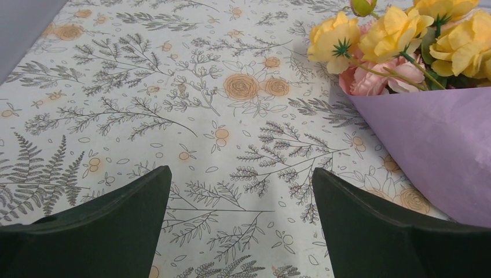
fingertip approach offset of the yellow bloom seen at (394, 34) - 128 mm
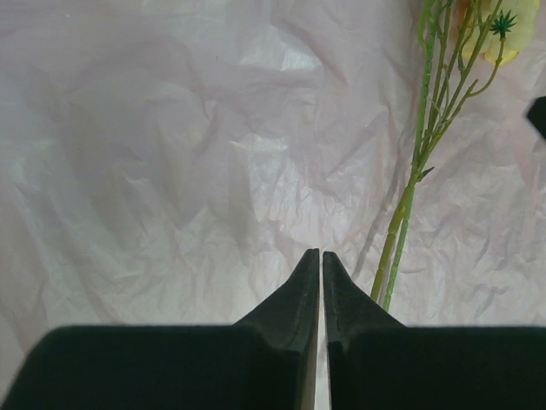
fingertip approach offset of the yellow bloom seen at (517, 43) - 209 mm
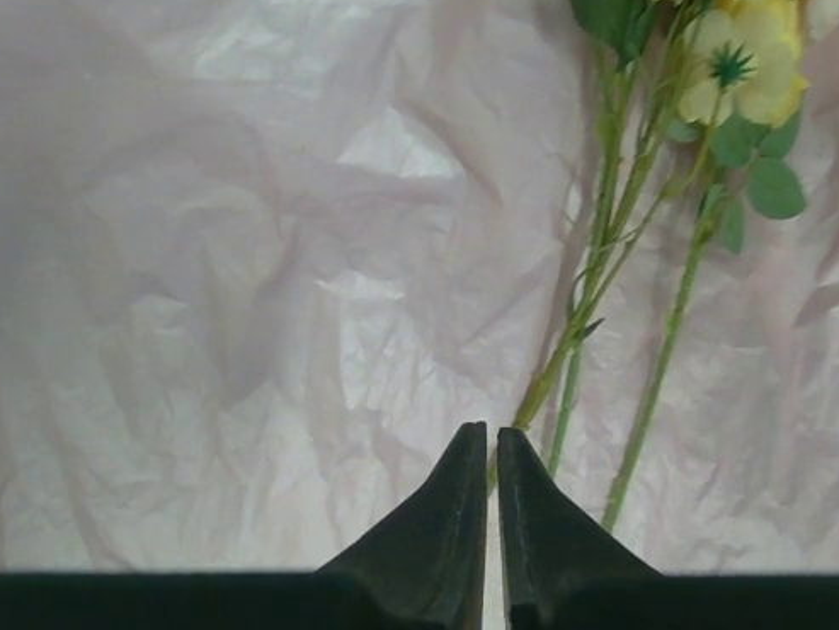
fingertip approach offset of the yellow bloom seen at (746, 82) - 222 mm
